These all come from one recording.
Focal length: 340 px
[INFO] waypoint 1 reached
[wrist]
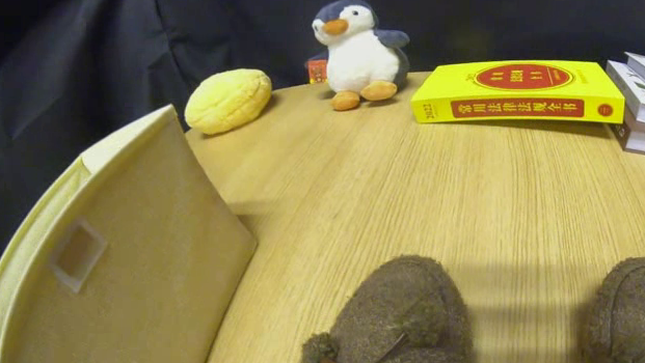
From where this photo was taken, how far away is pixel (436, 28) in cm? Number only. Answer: 66.0
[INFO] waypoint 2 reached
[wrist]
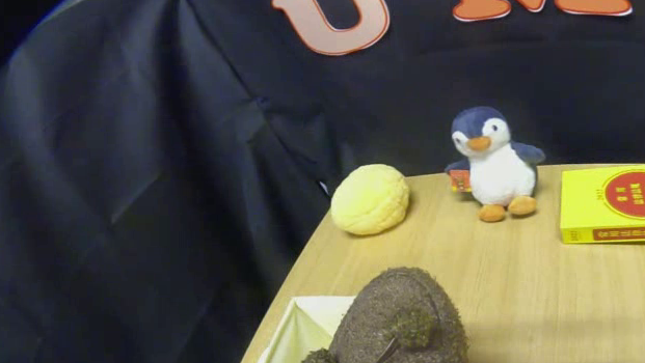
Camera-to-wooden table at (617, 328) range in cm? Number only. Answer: 26.8
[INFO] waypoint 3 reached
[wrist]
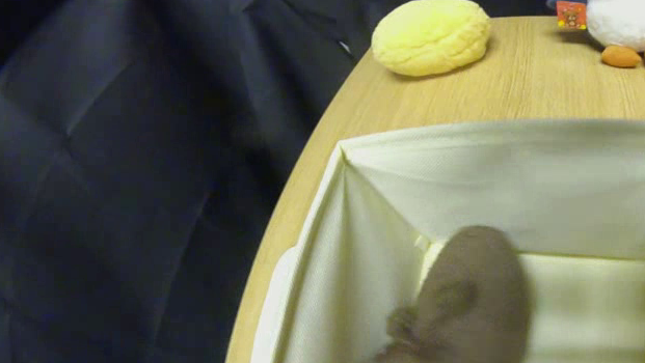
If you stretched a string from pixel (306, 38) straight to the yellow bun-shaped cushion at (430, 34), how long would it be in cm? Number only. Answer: 56.3
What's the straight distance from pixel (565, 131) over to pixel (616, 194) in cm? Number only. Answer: 6.2
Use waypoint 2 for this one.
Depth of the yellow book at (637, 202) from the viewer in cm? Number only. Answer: 36.5
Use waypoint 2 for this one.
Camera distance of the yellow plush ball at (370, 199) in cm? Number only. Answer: 65.7
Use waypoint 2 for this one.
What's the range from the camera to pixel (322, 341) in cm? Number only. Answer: 40.9
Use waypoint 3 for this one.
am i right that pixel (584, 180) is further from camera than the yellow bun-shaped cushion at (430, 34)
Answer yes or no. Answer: No
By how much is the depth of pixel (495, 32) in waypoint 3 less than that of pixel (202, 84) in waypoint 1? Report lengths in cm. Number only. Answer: 16.6
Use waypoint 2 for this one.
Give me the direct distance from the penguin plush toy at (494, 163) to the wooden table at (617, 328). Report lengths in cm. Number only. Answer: 37.5
